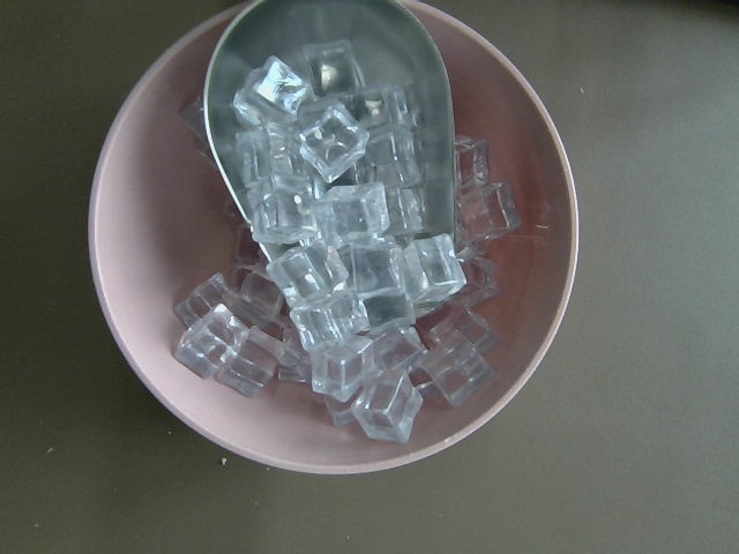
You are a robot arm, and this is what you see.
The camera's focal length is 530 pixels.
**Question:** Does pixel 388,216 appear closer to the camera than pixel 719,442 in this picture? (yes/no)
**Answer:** Yes.

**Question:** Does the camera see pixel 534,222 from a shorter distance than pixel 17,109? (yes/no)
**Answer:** Yes.

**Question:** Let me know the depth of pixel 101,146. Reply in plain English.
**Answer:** Pixel 101,146 has a depth from the camera of 0.31 m.

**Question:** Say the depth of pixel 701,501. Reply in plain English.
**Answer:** The distance from the camera to pixel 701,501 is 0.32 m.

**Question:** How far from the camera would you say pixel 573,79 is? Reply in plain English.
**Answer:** The distance from the camera to pixel 573,79 is 0.32 m.

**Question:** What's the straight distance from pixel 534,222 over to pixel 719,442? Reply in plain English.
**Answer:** Taking depth into account, pixel 534,222 and pixel 719,442 are 0.19 m apart.

